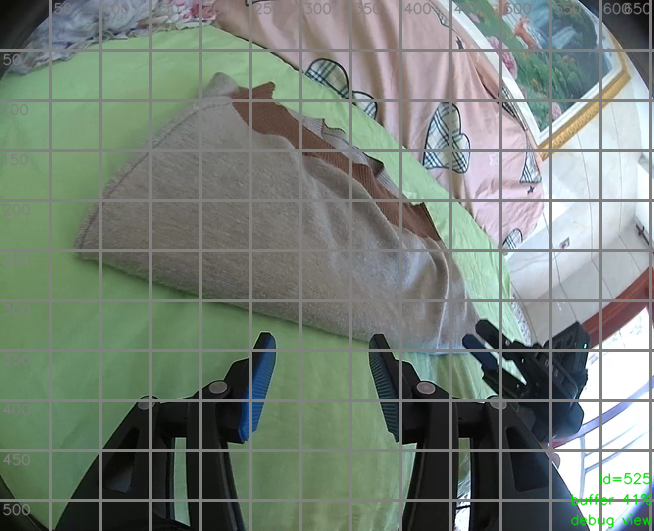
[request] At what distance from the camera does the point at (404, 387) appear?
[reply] 0.080 m.
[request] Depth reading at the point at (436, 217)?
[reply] 0.543 m.
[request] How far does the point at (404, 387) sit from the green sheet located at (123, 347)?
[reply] 0.125 m.
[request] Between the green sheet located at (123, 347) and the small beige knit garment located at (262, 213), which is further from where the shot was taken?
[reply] The small beige knit garment.
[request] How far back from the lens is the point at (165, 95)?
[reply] 0.180 m.
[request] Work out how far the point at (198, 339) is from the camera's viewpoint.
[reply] 0.116 m.
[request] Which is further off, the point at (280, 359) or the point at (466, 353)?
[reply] The point at (466, 353).
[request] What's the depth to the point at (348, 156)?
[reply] 0.349 m.
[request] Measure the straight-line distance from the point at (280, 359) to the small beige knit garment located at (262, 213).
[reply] 0.099 m.
